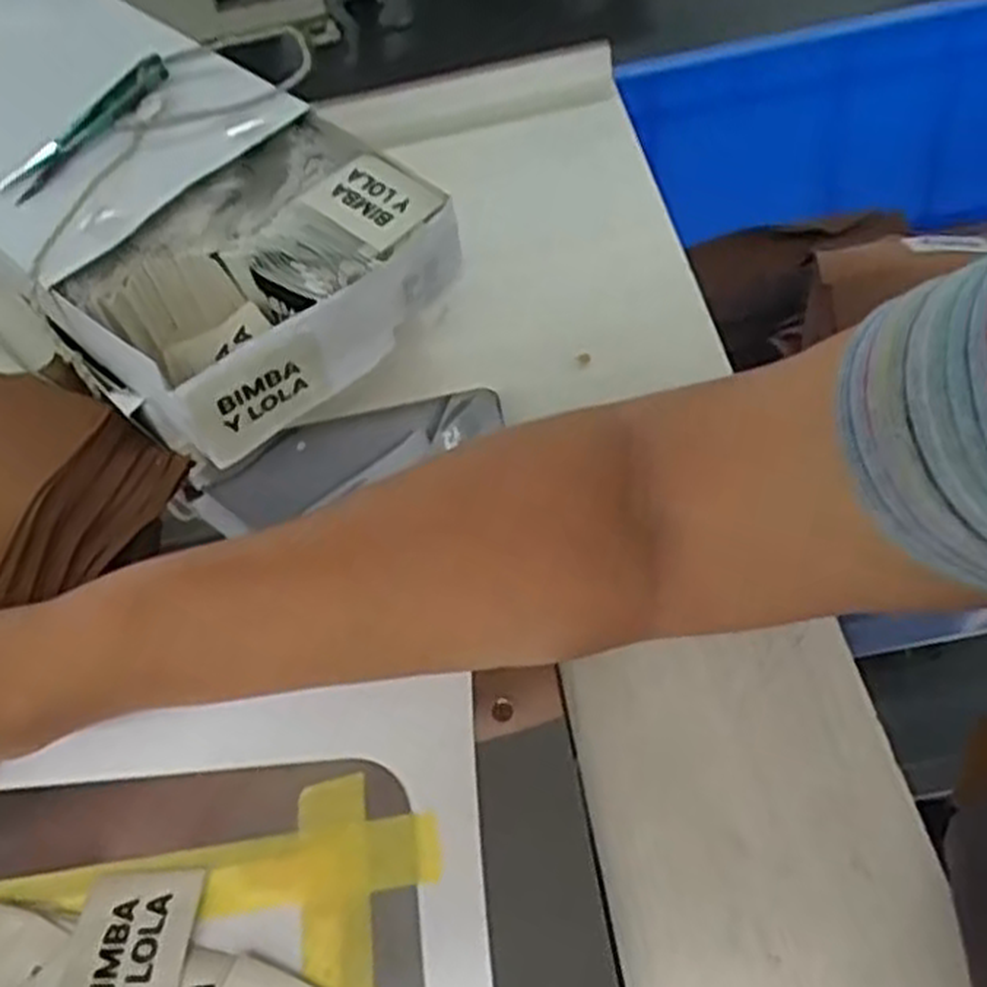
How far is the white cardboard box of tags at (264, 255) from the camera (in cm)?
45.1
